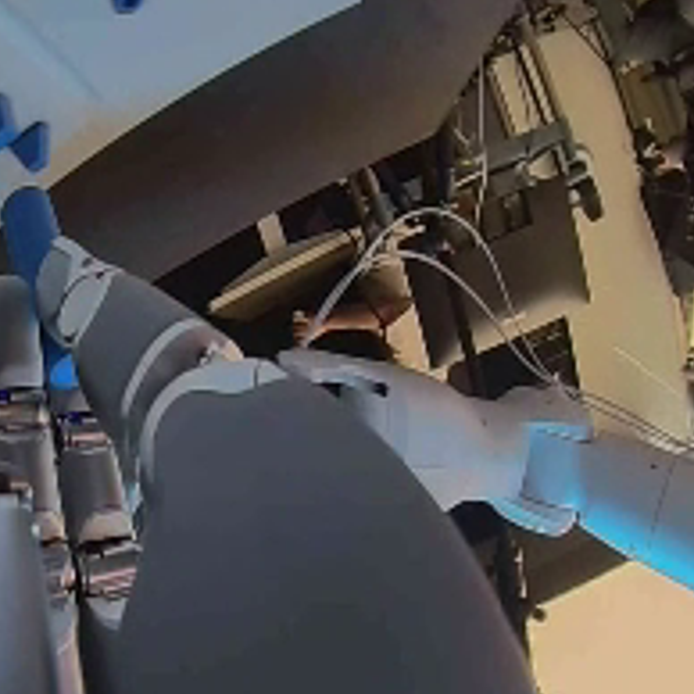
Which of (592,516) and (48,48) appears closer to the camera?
(48,48)

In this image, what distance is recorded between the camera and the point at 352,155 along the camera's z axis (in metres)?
0.638

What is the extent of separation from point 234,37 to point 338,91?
173 millimetres

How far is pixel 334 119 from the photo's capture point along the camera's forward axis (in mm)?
484

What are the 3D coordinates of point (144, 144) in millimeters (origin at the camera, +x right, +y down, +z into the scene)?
(-139, -125, 326)

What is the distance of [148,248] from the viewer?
56.1 centimetres

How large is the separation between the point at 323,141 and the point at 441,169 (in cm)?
34.6

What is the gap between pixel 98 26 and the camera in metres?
0.182

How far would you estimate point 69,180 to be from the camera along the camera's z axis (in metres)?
0.304

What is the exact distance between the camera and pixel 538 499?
1.568ft

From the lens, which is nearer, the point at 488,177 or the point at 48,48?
the point at 48,48

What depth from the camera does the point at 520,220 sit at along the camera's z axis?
156.8 cm

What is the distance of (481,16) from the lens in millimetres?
395

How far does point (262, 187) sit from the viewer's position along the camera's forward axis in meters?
0.582

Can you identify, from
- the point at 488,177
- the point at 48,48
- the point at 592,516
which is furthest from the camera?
the point at 488,177

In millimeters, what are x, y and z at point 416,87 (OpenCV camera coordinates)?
(83, -217, 503)

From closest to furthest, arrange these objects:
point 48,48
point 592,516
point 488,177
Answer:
point 48,48
point 592,516
point 488,177

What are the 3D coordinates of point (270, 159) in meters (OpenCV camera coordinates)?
(-0.074, -0.161, 0.503)

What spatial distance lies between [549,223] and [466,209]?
0.271 meters

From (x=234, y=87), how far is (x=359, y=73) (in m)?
0.129

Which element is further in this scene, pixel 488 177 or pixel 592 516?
pixel 488 177

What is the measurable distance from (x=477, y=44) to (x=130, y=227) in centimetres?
37.7

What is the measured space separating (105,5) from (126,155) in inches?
6.38
